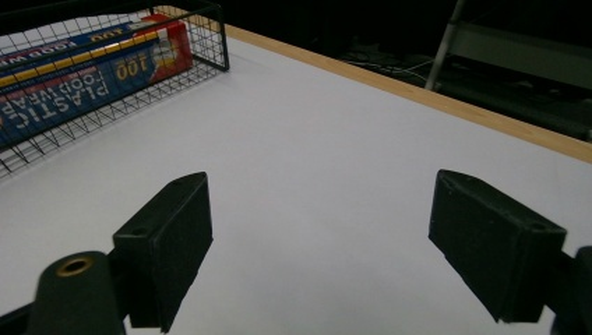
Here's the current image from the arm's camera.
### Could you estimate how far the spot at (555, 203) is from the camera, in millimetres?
251 mm

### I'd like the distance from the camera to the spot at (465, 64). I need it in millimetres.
1912 mm

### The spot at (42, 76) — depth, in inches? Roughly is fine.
11 in

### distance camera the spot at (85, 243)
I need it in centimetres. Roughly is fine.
21 cm

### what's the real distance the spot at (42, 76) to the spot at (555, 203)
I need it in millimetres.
461 mm

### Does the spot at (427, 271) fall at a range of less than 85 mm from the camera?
no

